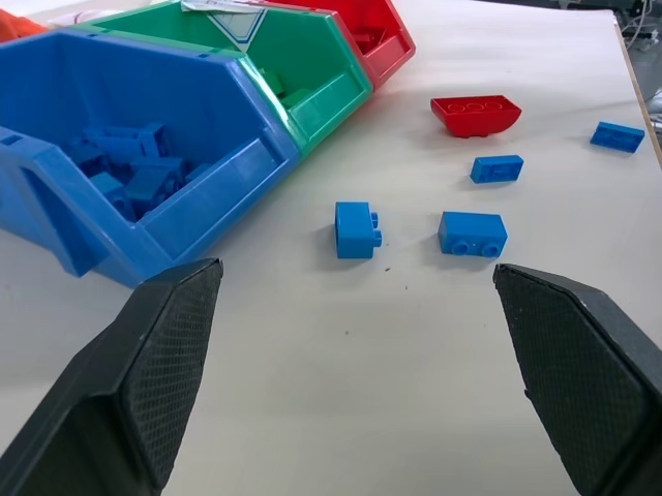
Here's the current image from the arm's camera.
If you measured both the red block at column 468, row 116 and the small blue block at column 357, row 235, which would turn out narrower?
Answer:
The small blue block
Answer farther or closer: relative to the camera, which way must the red block at column 468, row 116 move to reach the small blue block at column 357, row 235?
Answer:
Closer
Where is the red block at column 468, row 116 vertically in the frame compared to the small blue block at column 357, row 235, up or down?
Answer:
Up
